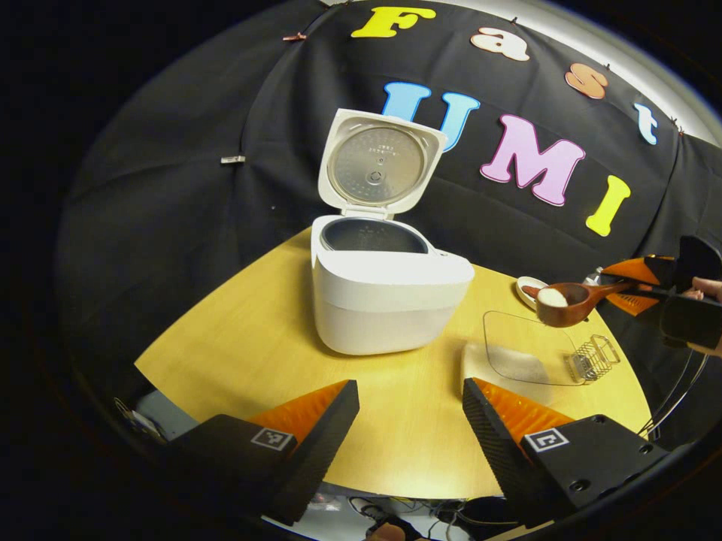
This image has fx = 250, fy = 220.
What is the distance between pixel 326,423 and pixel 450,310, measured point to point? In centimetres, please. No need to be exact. 29
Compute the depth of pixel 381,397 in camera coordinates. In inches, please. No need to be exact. 13
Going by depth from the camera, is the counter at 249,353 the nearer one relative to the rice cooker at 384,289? Nope
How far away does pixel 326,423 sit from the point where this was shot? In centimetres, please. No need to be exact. 9
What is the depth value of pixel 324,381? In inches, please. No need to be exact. 13
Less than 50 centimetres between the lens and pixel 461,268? Yep
